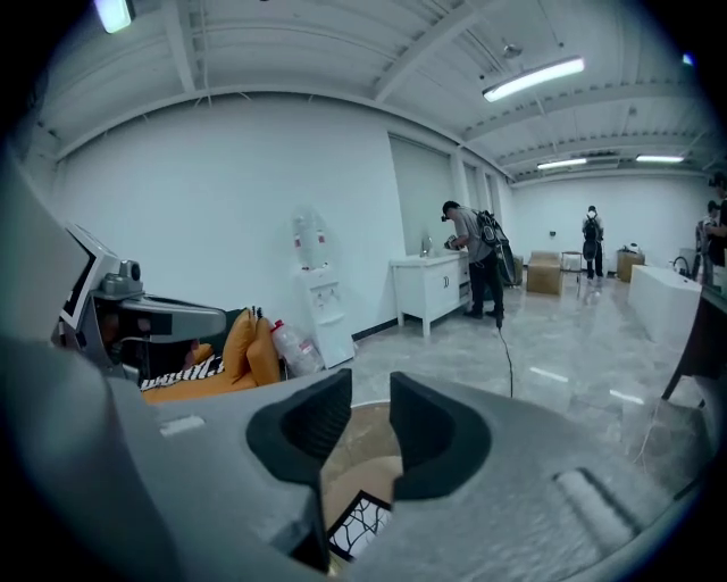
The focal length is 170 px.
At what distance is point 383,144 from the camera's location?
1725 millimetres

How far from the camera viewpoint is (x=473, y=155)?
269.3 cm

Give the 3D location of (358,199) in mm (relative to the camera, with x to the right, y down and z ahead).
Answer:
(-87, -888, 1671)

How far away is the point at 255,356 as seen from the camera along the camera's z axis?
80.6 centimetres

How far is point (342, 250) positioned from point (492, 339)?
5.760 feet

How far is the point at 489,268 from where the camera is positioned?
1733mm

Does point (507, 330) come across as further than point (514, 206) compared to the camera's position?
No

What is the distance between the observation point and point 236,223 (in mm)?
1188

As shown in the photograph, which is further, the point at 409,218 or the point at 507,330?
the point at 409,218

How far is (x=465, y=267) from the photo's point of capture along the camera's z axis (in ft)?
6.409

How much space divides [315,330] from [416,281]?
106.8cm

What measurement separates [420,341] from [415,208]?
175.9 cm

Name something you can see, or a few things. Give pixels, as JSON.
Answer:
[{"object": "mat", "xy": [360, 524]}]

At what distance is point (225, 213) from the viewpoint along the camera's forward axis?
3.700ft

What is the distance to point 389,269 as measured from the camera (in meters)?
1.961

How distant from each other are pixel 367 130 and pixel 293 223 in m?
1.476

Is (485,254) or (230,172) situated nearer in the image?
(230,172)

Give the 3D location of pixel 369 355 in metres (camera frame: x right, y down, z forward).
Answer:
(0.029, 0.670, 1.574)
